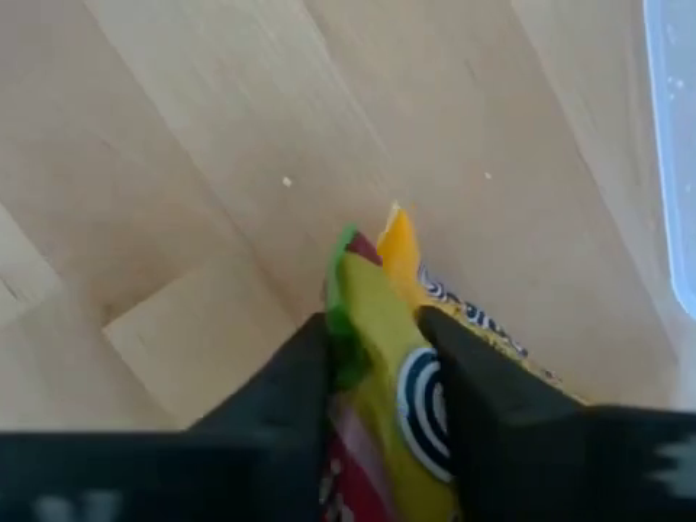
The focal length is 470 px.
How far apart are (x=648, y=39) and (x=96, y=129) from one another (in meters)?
0.149

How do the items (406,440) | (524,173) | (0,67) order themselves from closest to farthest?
(406,440) → (0,67) → (524,173)

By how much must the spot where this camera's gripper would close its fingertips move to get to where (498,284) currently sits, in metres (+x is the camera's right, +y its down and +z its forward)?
(0.040, -0.012, 0.030)

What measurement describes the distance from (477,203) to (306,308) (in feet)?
0.184

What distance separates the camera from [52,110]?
0.111 m

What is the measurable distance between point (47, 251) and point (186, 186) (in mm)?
40

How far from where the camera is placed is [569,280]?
0.143 m

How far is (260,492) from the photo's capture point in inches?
1.46

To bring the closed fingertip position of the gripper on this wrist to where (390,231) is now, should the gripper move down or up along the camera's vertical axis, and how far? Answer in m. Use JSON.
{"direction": "up", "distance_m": 0.026}

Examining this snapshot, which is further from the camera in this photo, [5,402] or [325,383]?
[5,402]

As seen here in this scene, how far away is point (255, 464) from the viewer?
1.40 inches

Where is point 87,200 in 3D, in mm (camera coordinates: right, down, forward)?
(-67, -15, 116)

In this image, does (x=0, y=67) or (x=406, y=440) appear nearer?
(x=406, y=440)

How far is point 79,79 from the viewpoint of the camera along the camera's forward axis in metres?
0.111

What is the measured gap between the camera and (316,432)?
0.223 feet

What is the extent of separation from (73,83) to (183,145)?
30 mm

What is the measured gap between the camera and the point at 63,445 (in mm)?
34

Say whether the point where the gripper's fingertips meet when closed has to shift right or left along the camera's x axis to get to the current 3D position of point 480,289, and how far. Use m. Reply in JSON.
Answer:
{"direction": "right", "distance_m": 0.035}

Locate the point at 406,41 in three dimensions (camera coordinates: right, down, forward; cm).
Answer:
(1.5, -5.7, 12.2)

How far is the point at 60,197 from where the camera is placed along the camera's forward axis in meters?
0.115

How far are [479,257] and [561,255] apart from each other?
2.5 cm

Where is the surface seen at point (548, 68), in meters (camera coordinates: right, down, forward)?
(0.054, -0.052, 0.130)

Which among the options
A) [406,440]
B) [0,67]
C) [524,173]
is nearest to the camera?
[406,440]

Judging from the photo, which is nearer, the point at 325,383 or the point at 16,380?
the point at 325,383

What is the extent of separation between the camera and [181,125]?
0.117 metres

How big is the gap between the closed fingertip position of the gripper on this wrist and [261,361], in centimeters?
3.7

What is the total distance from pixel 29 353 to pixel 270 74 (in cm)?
9.8
